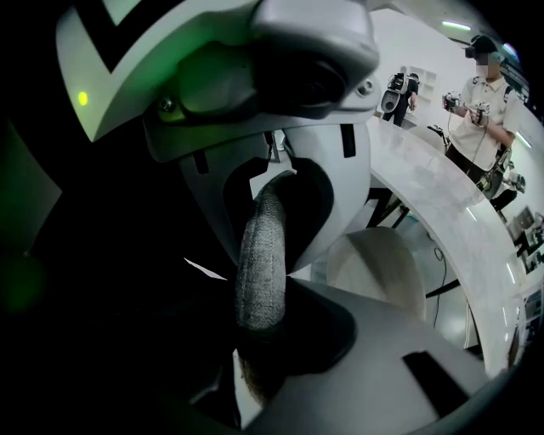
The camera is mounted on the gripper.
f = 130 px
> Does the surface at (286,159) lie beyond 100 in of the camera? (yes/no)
no
